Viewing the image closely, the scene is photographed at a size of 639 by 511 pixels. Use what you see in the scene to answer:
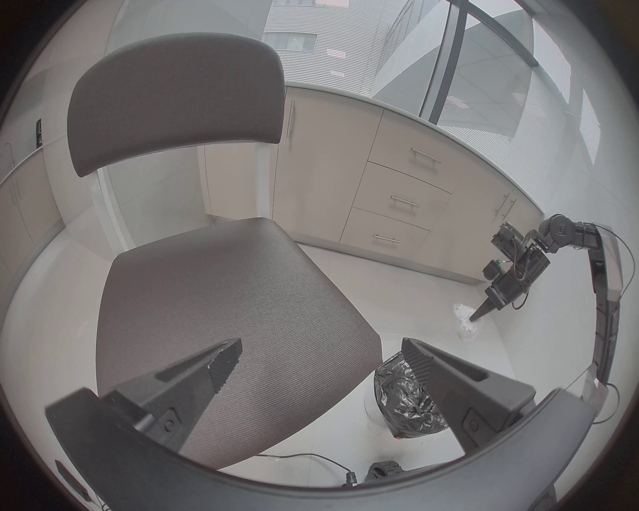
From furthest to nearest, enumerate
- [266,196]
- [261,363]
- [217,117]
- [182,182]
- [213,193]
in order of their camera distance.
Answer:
[213,193] > [182,182] > [266,196] > [217,117] > [261,363]

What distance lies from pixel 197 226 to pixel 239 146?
493 millimetres

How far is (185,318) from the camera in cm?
17.1

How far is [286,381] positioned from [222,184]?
3.006 feet

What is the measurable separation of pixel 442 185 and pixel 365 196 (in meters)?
0.375

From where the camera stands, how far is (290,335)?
0.623ft

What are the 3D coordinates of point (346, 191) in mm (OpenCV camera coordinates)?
(123, -297, 750)

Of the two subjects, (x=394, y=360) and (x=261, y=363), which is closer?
(x=261, y=363)

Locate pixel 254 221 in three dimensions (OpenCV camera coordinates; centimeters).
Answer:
(-14.5, -7.8, 36.6)

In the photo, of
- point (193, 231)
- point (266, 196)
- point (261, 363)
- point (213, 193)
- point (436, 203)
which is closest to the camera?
point (261, 363)

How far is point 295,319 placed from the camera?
8.18 inches

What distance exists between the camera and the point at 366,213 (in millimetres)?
811

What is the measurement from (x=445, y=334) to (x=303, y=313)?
37.32 inches

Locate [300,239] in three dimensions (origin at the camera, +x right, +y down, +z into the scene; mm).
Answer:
(-115, -105, 1030)

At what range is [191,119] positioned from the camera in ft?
0.609

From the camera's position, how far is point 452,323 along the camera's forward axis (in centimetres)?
81.2

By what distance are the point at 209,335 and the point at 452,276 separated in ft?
4.790

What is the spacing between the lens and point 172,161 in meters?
0.527

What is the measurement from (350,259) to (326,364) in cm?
88.9

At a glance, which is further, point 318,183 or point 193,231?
point 318,183

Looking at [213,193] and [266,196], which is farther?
[213,193]

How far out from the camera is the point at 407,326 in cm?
75.9

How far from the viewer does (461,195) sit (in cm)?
66.6
